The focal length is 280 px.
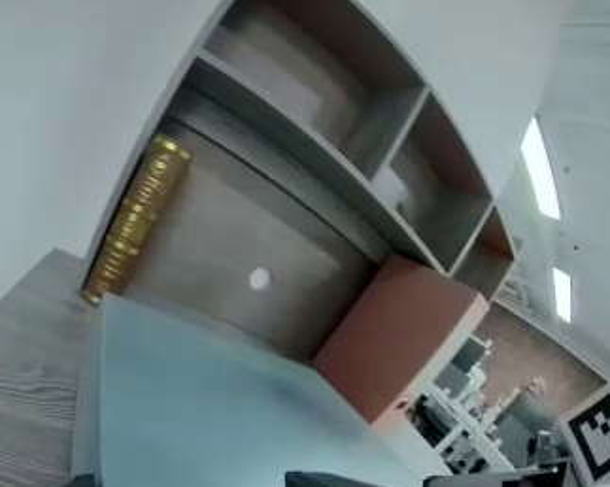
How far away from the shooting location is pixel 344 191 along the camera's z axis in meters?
0.548

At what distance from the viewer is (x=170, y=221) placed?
1.498ft

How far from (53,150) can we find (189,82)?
0.234 m

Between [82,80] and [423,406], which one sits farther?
[423,406]

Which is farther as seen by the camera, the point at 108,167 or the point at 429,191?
the point at 429,191

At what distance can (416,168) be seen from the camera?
0.705 m

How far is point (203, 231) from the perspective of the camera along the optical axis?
49.1cm

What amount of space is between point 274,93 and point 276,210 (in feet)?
0.674

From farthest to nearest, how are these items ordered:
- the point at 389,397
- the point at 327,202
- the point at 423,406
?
the point at 423,406, the point at 327,202, the point at 389,397

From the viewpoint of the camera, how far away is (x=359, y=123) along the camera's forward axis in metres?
0.583

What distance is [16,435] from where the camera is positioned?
0.260ft

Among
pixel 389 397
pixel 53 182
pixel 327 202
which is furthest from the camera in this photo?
pixel 327 202

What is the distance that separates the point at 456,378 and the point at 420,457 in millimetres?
2172

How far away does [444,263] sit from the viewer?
0.661m

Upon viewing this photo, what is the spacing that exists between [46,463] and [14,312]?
0.171 m

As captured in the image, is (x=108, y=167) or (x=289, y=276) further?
(x=289, y=276)

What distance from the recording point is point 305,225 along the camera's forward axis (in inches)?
23.38

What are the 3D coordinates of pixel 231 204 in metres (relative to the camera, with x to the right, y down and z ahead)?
(-0.125, -0.072, 0.508)

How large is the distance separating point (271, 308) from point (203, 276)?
172 millimetres

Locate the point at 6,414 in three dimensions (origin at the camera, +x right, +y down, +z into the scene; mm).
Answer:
(-176, 95, 85)

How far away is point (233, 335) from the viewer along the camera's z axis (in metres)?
0.513

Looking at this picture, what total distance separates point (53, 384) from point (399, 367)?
0.544 metres

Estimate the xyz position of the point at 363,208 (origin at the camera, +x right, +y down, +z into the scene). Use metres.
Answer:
(0.109, -0.066, 0.579)
